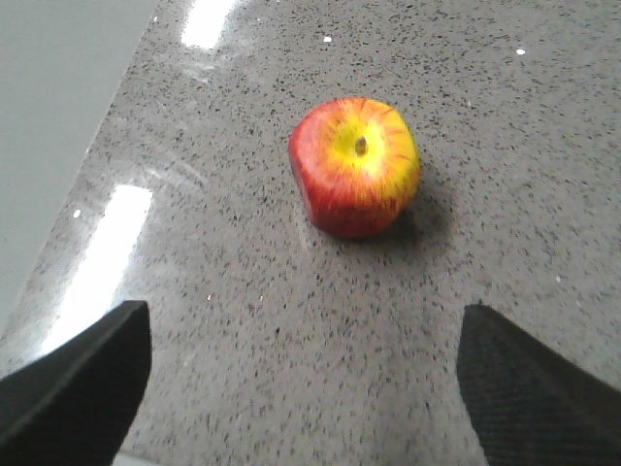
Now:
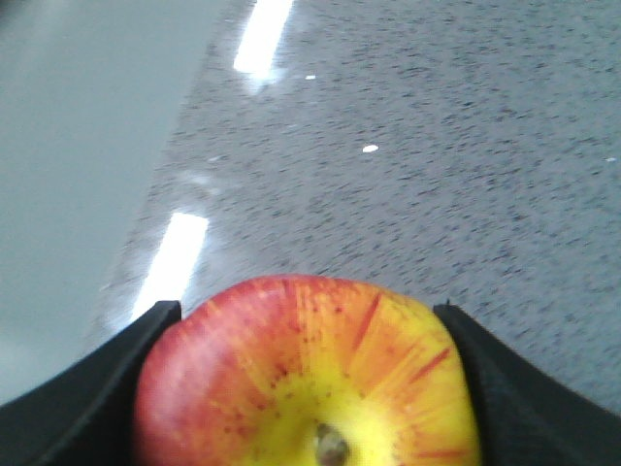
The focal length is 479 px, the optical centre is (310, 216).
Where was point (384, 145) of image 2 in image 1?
[340, 37]
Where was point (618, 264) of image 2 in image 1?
[522, 129]
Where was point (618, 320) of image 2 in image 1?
[520, 169]
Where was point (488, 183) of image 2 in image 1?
[423, 68]
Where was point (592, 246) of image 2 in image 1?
[503, 115]
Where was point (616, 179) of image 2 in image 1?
[524, 66]
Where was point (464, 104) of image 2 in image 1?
[406, 6]
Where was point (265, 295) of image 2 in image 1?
moved
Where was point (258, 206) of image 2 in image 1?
[229, 84]
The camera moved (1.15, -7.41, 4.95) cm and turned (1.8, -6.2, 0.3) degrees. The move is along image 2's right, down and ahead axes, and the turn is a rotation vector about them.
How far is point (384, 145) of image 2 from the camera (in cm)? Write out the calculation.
In image 1: (340, 37)
Lens distortion: small
Without the rotation = (340, 37) rotated by (-1.8, 6.2, -0.3) degrees = (391, 52)
Disparity in y = 52 - 145 = -93 px
Pixels from centre = 52 - 216 = -164 px
Depth = (focal length * move down - pixels from centre * move ahead) / disparity = (479 * (-7.41) - (-164) * 4.95) / (-93) = (-3549.39 - (-811.8)) / (-93) = -2737.59 / (-93) = 29.4 cm
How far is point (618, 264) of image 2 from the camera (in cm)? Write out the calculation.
In image 1: (522, 129)
Lens distortion: small
Without the rotation = (522, 129) rotated by (-1.8, 6.2, -0.3) degrees = (586, 139)
Disparity in y = 139 - 264 = -125 px
Pixels from centre = 139 - 216 = -77 px
Depth = (focal length * move down - pixels from centre * move ahead) / disparity = (479 * (-7.41) - (-77) * 4.95) / (-125) = (-3549.39 - (-381.15)) / (-125) = -3168.24 / (-125) = 25.3 cm
